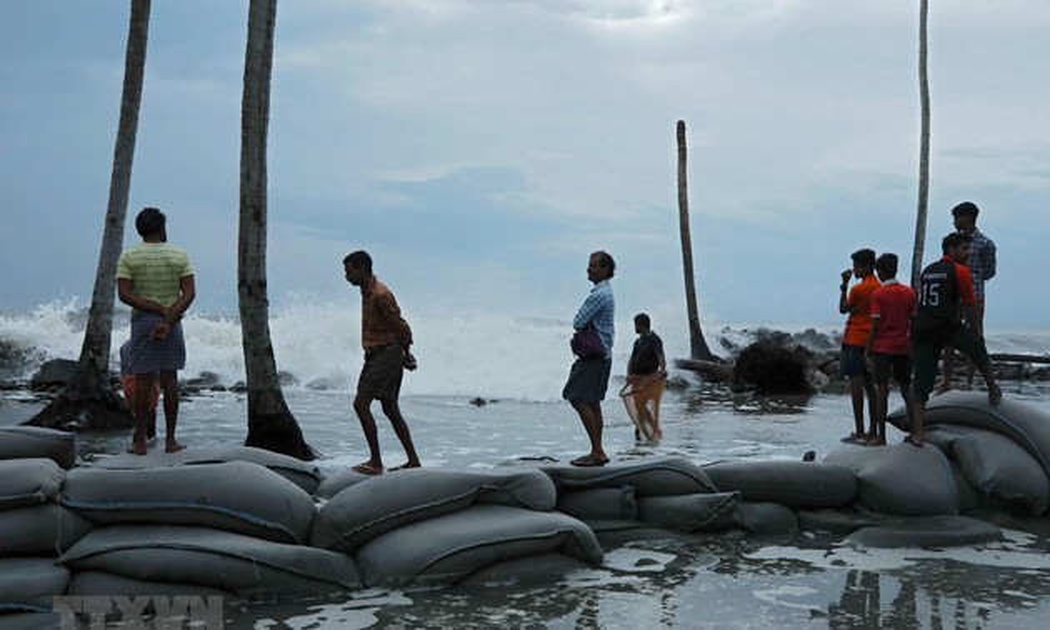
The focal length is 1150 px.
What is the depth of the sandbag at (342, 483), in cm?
687.1
